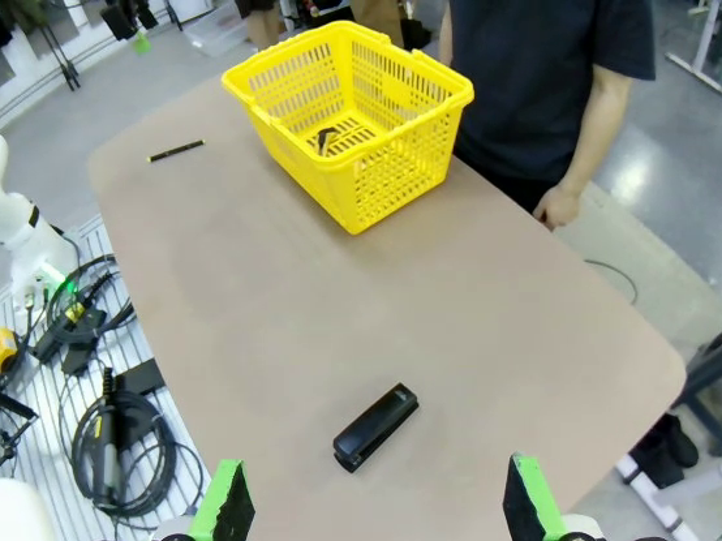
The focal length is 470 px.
Query: Tell me the width of the black stapler at (373, 425) in the real world. Give it in cm. Answer in a sentence.
Result: A grasp on the black stapler at (373, 425) requires a jaw opening of about 4.0 cm.
Query: What depth does the camera see the black stapler at (373, 425) at in cm? Answer in a sentence.
Result: Measured from the camera, the black stapler at (373, 425) is 53.0 cm away.
Query: Length of the black stapler at (373, 425) in cm? Answer in a sentence.
Result: Measured end to end, the black stapler at (373, 425) is approximately 11.8 cm.
